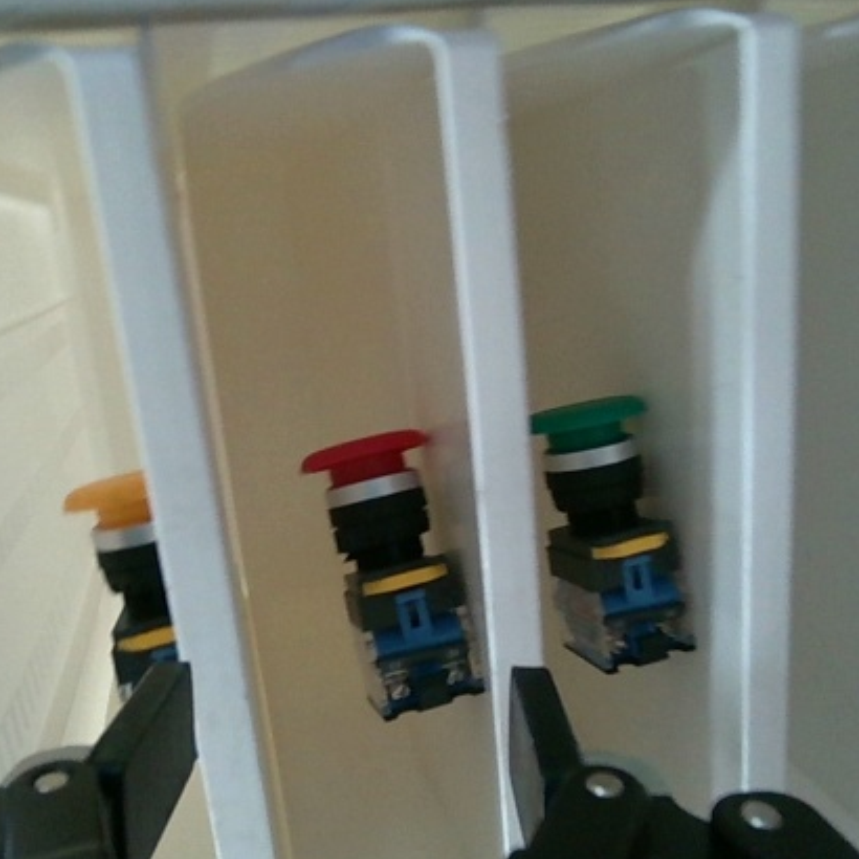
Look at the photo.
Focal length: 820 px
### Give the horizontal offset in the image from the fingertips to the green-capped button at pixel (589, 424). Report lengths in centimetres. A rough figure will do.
About 7 cm right, I think.

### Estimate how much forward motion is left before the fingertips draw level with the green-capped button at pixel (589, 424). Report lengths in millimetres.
84 mm from the fingertips.

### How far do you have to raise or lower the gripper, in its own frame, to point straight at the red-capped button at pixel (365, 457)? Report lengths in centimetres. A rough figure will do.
Move the gripper 5 cm up.

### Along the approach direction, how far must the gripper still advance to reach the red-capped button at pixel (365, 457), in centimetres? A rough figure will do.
8 cm in the pointing direction.

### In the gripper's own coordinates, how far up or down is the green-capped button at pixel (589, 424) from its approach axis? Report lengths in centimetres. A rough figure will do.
It's 5 cm up in the gripper's frame.

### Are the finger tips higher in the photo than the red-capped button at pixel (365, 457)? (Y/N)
N.

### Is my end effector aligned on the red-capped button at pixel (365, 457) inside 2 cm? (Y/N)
N.

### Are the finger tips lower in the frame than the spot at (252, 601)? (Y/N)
Y.

